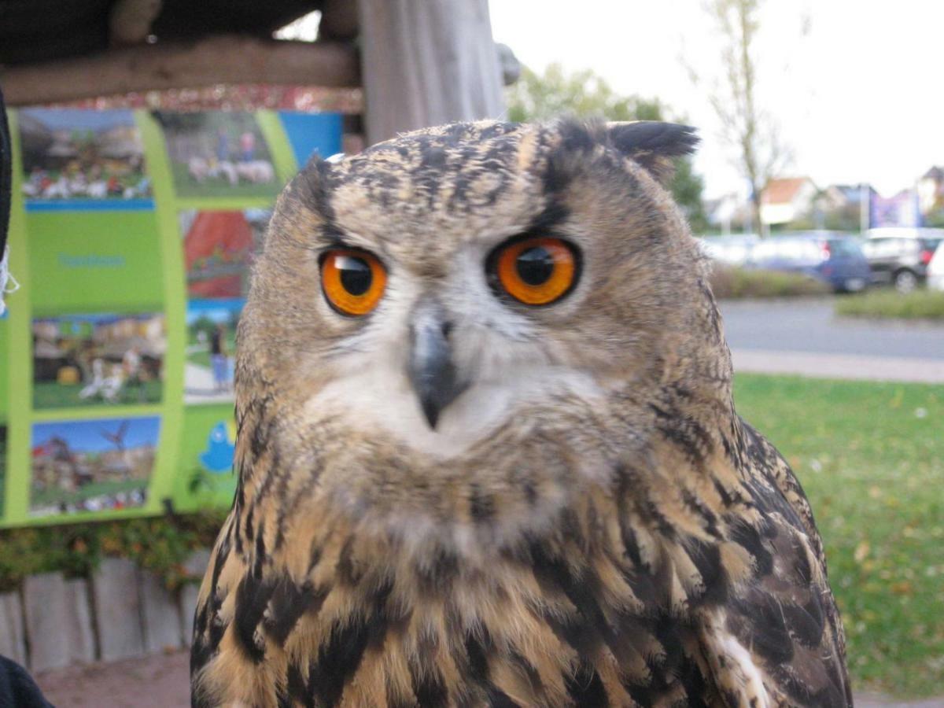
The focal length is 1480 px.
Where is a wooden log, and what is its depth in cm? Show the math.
Location: (118, 610)
Edges: (113, 558), (122, 658)
Size in the image = √((122 − 113)² + (658 − 558)²) = 100 px
Actual size ≈ 30.0 cm
Distance from the camera = focal length × actual size ÷ size in the image = 1480 × 30.0 ÷ 100 = 444.0 cm
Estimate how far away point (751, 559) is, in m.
2.46
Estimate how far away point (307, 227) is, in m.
2.38
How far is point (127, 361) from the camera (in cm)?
404.9
